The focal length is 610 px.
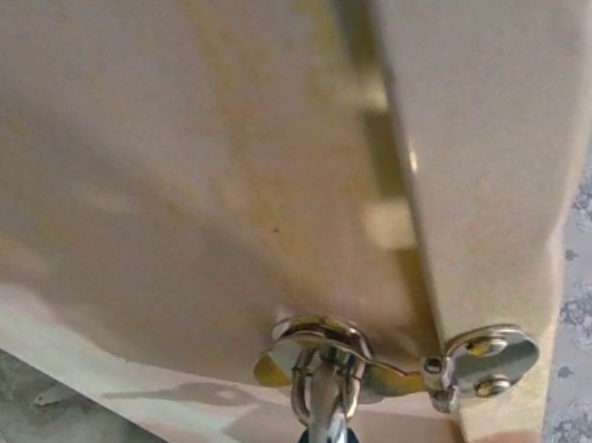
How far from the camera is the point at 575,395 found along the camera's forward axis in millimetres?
561

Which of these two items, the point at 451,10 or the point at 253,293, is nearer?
the point at 451,10

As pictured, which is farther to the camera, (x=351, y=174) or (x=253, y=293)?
(x=253, y=293)

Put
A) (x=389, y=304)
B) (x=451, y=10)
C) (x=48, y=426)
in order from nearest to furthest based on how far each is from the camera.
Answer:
(x=451, y=10), (x=389, y=304), (x=48, y=426)

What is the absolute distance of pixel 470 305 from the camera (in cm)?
7.4

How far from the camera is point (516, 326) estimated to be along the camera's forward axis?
77 millimetres

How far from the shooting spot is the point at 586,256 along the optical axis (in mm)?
586

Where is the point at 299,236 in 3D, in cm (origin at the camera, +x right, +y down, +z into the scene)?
(0.0, 0.2, 6.7)

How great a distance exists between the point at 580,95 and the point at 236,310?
5.3 centimetres

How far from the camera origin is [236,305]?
0.273ft

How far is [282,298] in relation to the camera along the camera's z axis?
0.08 m

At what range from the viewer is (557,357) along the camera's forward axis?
0.57m

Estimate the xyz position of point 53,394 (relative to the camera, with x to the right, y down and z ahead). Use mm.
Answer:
(-62, 44, 154)

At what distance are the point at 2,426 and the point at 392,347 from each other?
0.332 feet

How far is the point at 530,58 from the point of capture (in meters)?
0.05

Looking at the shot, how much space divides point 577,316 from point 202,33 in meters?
0.61

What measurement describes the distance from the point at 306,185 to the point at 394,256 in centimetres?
1.5

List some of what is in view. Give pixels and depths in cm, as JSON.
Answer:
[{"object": "metal hasp", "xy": [349, 352], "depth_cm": 8.1}]
